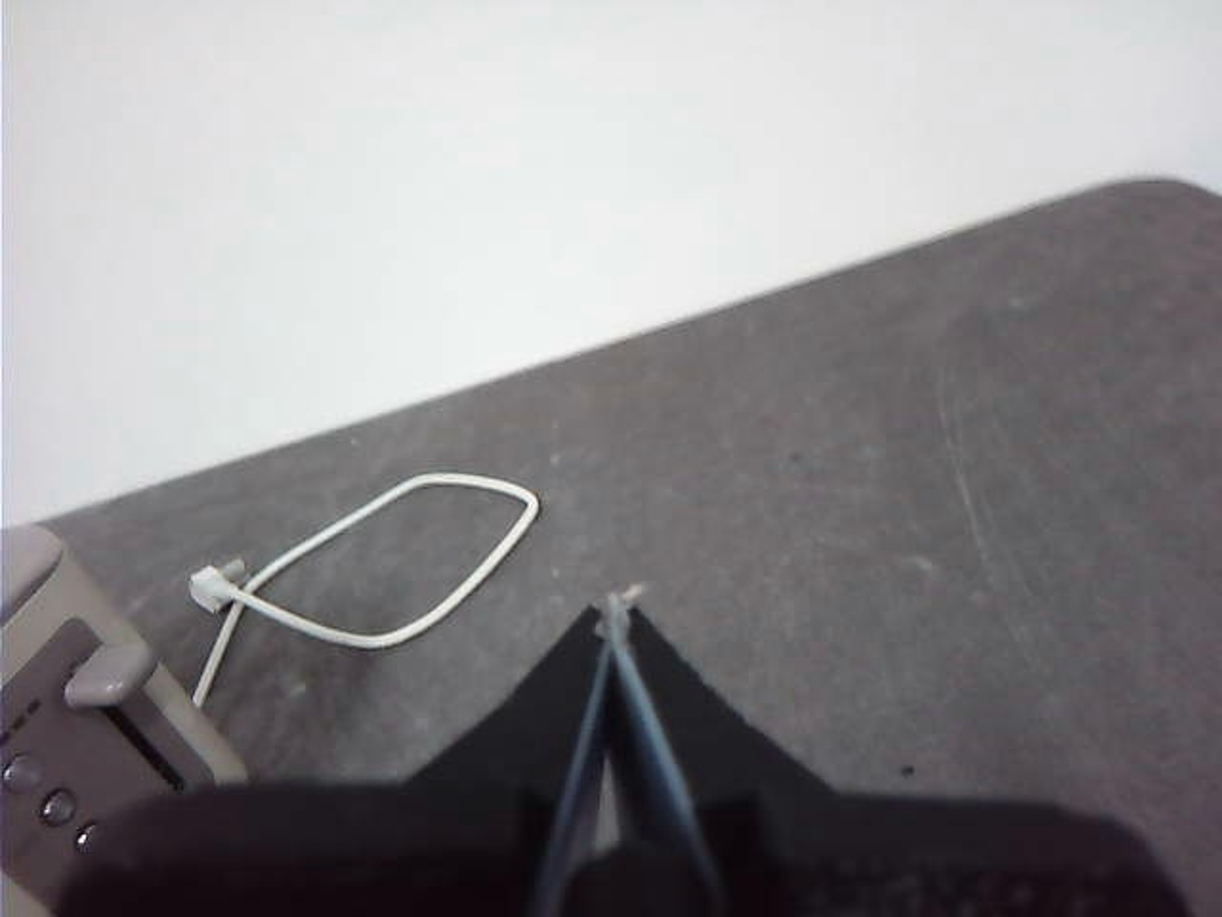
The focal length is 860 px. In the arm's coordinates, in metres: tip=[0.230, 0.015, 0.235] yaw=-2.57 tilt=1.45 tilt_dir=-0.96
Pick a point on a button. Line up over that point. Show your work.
Button: at (21, 774)
Where the gripper would land: below the image
Error right in the image ≈ -0.263 m
Error up in the image ≈ 0.116 m
Image right, in the arm's axes = (cos(yaw), sin(yaw)) = (cos(-2.57), sin(-2.57)) = (-0.841, -0.541)
Image up, in the arm's axes = (-sin(yaw), cos(yaw)) = (0.541, -0.841)
Move = error right * image right + error up * image up = -0.263 * (-0.841, -0.541) + 0.116 * (0.541, -0.841) = (0.284, 0.045) m
New position = tip + move = (0.230, 0.015) + (0.284, 0.045) = (0.514, 0.060) m
Distance to move = sqrt(0.284^2 + 0.045^2) = 0.288 m
Already lined up (within 0.02 m)? 0.288 >= 0.02, so no
